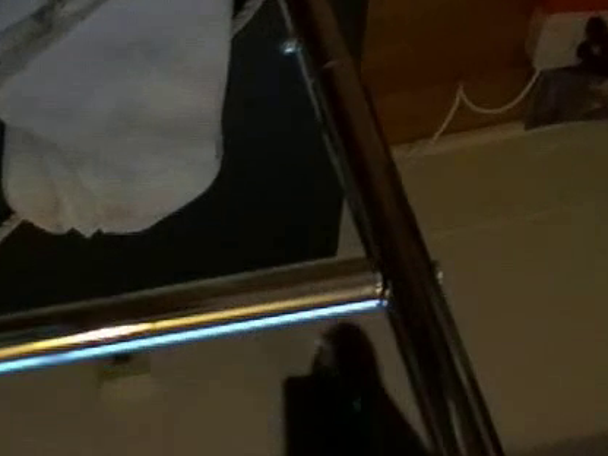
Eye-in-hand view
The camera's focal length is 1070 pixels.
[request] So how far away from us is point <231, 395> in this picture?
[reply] 145.2 cm
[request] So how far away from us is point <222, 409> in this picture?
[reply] 143.6 cm
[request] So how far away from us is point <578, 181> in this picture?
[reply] 174.6 cm
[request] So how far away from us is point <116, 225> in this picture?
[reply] 89.8 cm
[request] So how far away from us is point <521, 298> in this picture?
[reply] 158.9 cm
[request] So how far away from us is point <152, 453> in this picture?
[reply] 138.6 cm
